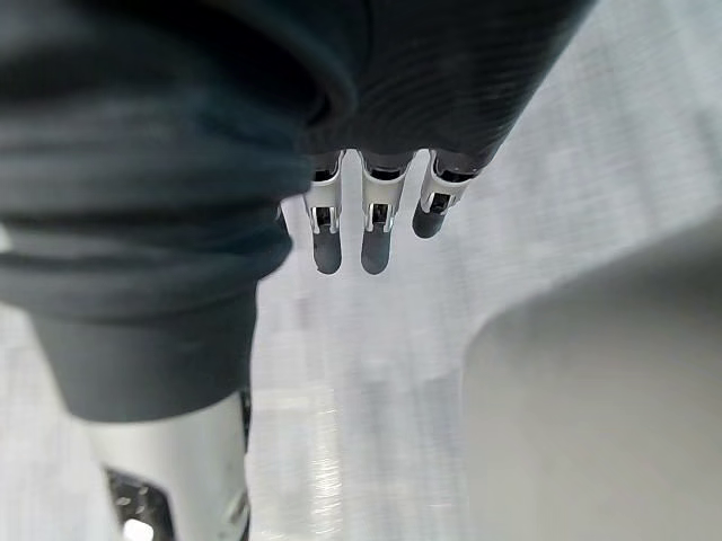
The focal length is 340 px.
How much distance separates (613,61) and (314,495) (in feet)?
2.760

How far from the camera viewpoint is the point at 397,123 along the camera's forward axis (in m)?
0.073

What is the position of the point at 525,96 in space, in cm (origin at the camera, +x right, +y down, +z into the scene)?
(3.7, -4.0, 7.3)

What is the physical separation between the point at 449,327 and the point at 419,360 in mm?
72

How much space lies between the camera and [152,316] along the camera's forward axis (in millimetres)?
47

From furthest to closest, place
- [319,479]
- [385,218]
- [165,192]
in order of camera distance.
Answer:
[319,479]
[385,218]
[165,192]

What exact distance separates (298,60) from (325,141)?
24 mm

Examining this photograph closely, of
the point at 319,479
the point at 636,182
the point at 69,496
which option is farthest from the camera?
the point at 69,496

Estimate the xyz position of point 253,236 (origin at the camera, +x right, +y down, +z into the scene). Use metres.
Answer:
(-0.016, -0.008, 0.057)

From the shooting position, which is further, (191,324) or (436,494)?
(436,494)

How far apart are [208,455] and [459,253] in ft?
1.771

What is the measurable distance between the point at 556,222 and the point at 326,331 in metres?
0.412

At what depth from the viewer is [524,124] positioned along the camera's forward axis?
0.539 meters

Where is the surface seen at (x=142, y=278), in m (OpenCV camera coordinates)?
(-0.027, 0.000, 0.045)

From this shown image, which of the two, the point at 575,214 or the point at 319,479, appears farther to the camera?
the point at 319,479

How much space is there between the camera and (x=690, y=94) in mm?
453

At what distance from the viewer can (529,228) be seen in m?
0.513

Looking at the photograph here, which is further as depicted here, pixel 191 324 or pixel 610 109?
pixel 610 109

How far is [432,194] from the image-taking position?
14.1 centimetres

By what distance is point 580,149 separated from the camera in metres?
0.501

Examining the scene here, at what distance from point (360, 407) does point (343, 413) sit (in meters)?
0.034

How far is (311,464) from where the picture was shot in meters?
0.607

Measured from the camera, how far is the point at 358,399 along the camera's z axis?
1.930 feet
